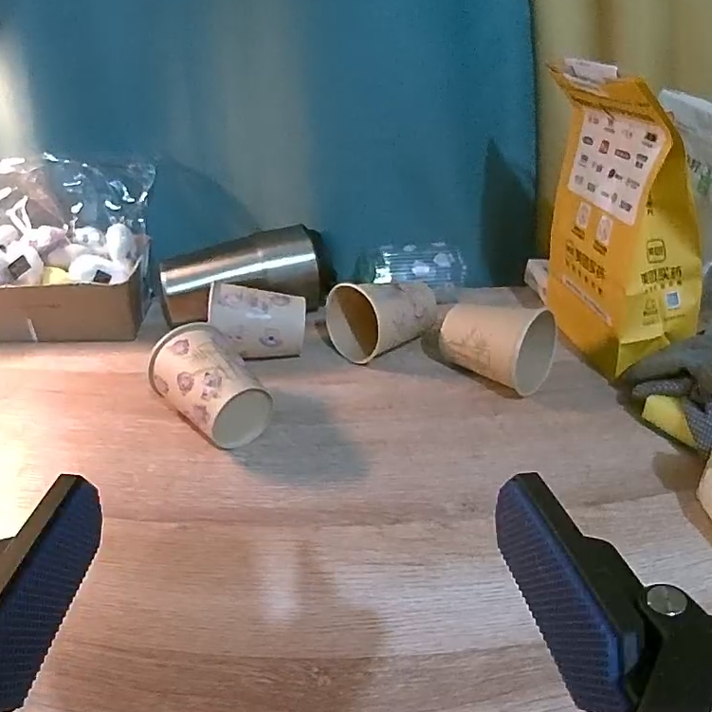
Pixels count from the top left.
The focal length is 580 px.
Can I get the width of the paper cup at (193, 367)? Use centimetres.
5.8
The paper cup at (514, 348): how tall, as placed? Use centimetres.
6.6
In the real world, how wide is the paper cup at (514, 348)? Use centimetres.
5.9
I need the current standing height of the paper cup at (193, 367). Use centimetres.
6.1
